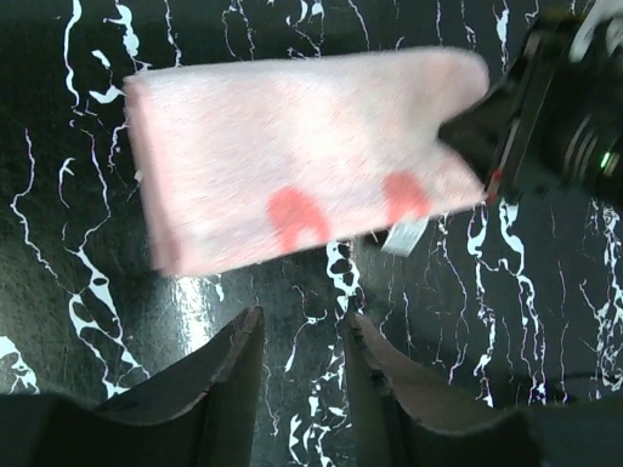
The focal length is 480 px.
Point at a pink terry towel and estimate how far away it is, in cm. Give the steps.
Position in the image: (267, 158)
Endpoints: (303, 59), (323, 243)
Size in the image = sqrt((323 - 303)^2 + (243 - 59)^2) = 185 px
Real size: about 11.5 cm
Depth = focal length * real size / size in the image = 480 * 11.5 / 185 = 29.8 cm
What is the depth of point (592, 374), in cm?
46.7
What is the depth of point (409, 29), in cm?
35.6
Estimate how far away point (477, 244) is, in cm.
39.4
